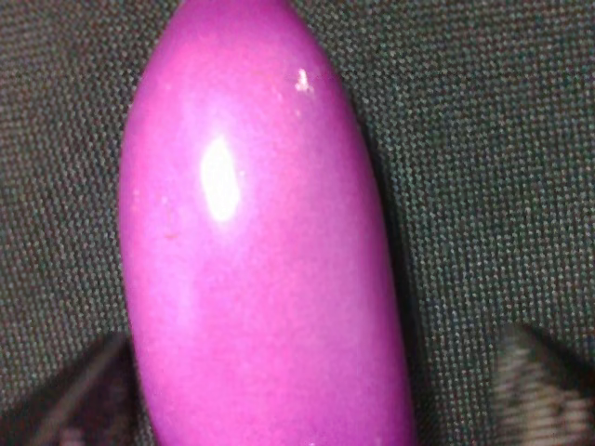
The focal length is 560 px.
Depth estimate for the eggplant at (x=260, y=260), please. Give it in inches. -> Close to 3.4 in.
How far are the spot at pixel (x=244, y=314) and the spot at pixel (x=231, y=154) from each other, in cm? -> I'd say 2.4 cm.
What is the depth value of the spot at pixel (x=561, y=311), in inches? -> Close to 5.2 in.
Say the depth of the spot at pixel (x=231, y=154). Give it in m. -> Close to 0.085 m.
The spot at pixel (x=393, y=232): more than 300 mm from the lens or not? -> no
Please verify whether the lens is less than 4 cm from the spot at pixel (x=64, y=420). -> no
